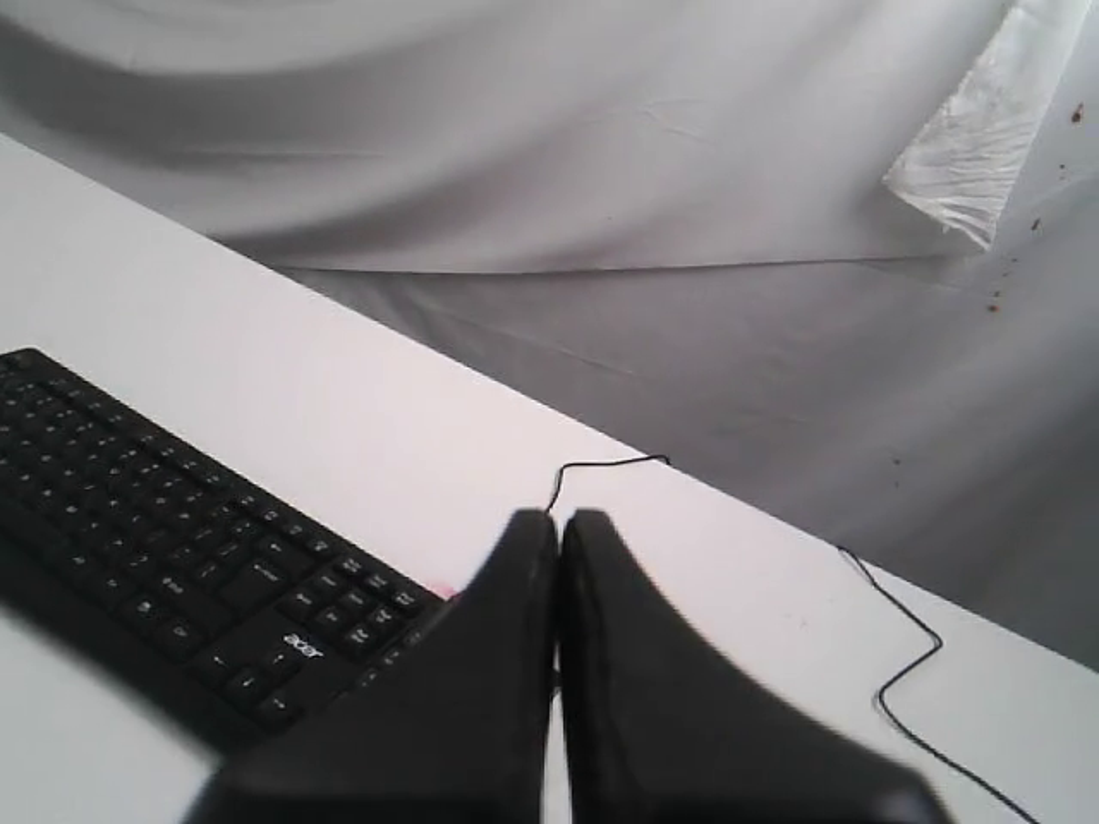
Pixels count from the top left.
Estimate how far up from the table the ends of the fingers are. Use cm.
about 26.9cm
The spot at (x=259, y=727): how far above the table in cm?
about 1.9cm
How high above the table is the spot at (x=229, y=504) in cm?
about 2.2cm
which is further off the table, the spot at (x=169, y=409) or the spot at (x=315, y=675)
the spot at (x=315, y=675)
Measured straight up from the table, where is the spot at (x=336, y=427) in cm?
about 0.0cm
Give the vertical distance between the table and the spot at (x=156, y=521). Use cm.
about 2.2cm
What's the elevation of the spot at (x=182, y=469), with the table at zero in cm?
about 2.2cm
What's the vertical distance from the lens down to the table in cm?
about 34.7cm
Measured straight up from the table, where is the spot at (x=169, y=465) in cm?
about 2.2cm
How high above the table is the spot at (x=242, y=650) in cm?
about 2.1cm
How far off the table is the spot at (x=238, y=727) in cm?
about 1.6cm
